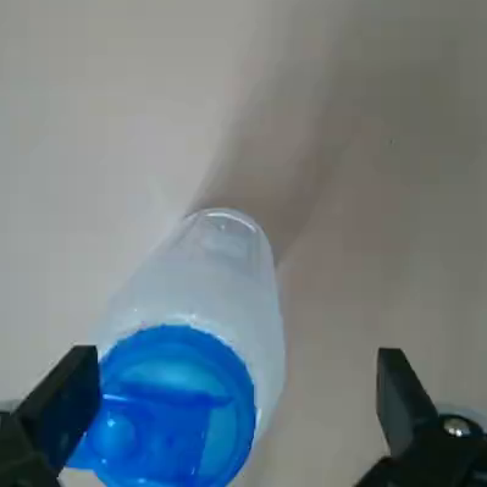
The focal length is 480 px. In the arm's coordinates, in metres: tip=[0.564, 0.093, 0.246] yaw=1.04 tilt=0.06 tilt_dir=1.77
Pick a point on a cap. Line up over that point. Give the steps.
Cap: at (166, 411)
Going straight down, the gripper lands at: (243, 313)
Gap right in the image ≈ -0.023 m
Gap up in the image ≈ -0.017 m
Image right, in the arm's axes = (cos(yaw), sin(yaw)) = (cos(1.04), sin(1.04)) = (0.506, 0.862)
Image up, in the arm's axes = (-sin(yaw), cos(yaw)) = (-0.862, 0.506)
Move = gap right × image right + gap up × image up = -0.023 × (0.506, 0.862) + (-0.017) × (-0.862, 0.506) = (0.003, -0.028) m
New position = tip + move = (0.564, 0.093) + (0.003, -0.028) = (0.567, 0.065) m
Distance to move = √(0.003² + (-0.028)²) = 0.028 m
Lined up to begin with (within 0.02 m)? 0.028 ≥ 0.02, so no
